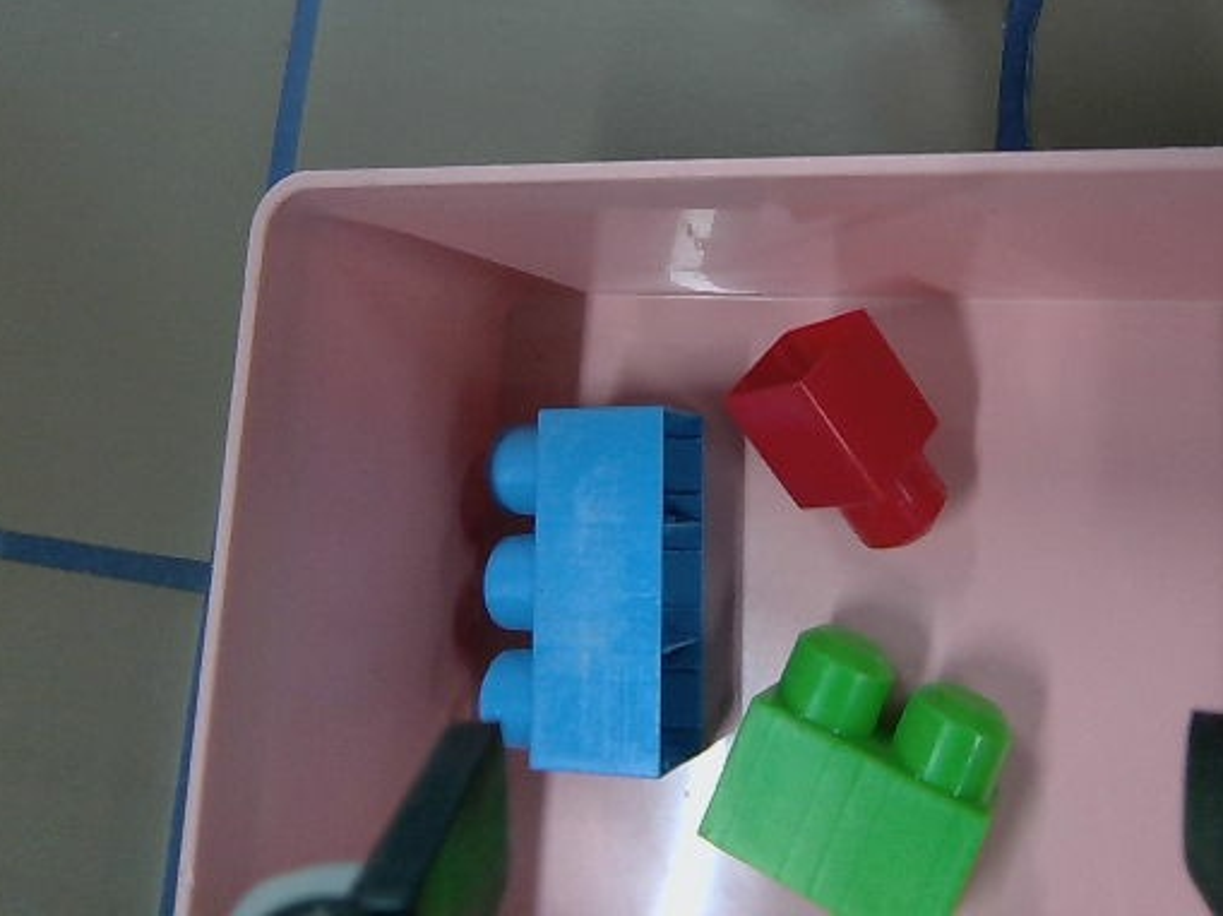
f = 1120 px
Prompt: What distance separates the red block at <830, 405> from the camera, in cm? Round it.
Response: 28 cm

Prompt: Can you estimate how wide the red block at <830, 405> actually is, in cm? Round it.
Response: 4 cm

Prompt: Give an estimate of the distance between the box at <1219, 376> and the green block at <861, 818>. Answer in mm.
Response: 144 mm

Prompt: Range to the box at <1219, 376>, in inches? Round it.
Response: 11 in

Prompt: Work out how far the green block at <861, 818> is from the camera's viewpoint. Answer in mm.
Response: 265 mm

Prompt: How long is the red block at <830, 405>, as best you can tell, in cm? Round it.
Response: 6 cm

